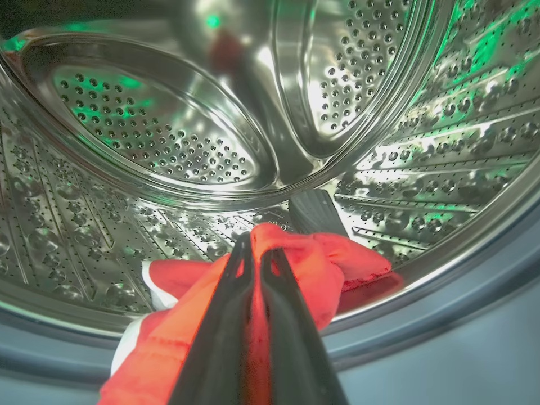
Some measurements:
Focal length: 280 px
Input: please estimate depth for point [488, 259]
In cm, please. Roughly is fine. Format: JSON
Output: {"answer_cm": 14}
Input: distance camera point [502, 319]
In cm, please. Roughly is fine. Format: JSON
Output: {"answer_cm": 13}
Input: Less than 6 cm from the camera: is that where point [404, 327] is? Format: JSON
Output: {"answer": false}
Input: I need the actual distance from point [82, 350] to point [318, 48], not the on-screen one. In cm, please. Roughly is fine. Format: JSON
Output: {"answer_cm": 39}
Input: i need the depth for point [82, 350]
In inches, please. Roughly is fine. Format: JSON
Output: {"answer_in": 6}
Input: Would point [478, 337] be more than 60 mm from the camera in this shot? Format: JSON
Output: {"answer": true}
